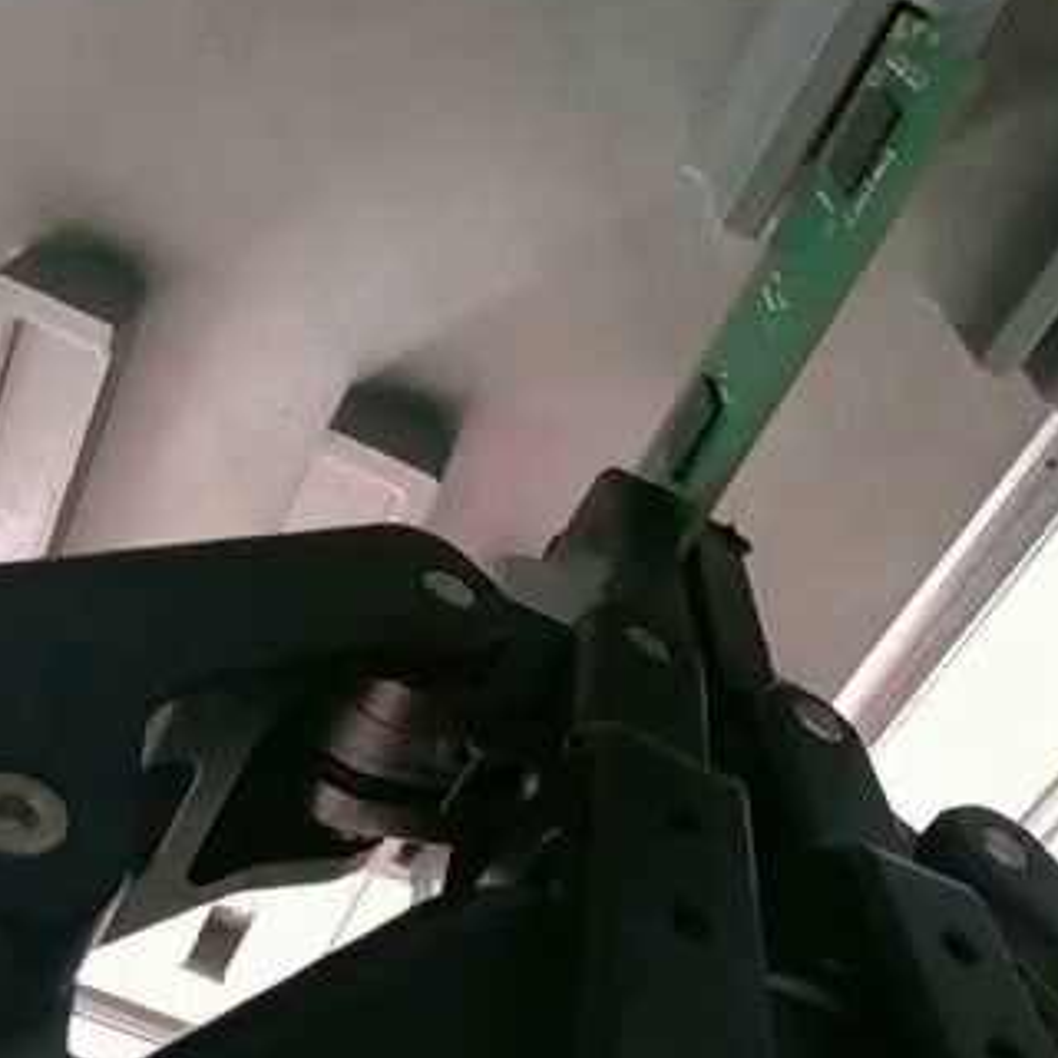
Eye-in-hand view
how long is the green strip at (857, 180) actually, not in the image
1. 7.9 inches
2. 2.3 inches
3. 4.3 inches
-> 2
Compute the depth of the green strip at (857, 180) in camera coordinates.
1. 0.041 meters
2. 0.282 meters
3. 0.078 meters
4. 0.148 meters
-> 4
